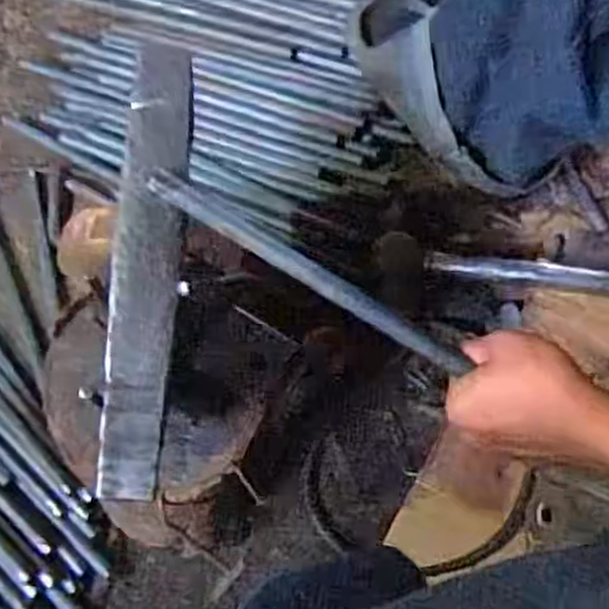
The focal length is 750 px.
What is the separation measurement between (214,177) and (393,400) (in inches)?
12.55

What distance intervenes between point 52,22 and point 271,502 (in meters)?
0.680

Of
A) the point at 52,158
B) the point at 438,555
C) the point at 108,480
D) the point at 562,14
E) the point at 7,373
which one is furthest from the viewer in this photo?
the point at 52,158

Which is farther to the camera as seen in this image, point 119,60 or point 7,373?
point 119,60

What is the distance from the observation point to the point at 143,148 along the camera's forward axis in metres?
0.493

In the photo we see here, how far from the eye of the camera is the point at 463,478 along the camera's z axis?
29.49 inches

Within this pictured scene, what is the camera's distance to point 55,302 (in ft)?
2.696

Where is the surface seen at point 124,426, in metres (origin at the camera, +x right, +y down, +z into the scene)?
(-0.108, 0.073, 0.443)

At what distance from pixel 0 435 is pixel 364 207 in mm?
458

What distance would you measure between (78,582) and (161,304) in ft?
1.240

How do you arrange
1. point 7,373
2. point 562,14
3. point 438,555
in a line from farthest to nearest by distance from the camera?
point 7,373 > point 438,555 > point 562,14

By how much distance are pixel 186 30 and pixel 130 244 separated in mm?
506

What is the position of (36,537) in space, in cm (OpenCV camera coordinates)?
(-25.9, 22.4, 71.2)

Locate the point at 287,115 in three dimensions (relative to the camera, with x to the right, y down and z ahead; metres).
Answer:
(-0.020, -0.217, 0.860)

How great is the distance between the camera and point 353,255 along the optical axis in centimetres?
81.7

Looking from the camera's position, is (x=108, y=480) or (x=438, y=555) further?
(x=438, y=555)

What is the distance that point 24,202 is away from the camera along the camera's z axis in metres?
0.884

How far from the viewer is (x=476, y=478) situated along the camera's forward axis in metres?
0.748

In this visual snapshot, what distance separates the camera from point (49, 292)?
2.718ft

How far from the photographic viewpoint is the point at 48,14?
3.226ft

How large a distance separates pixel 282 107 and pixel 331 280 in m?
0.430

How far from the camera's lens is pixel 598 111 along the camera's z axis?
1.818ft

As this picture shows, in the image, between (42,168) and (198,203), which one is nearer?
(198,203)
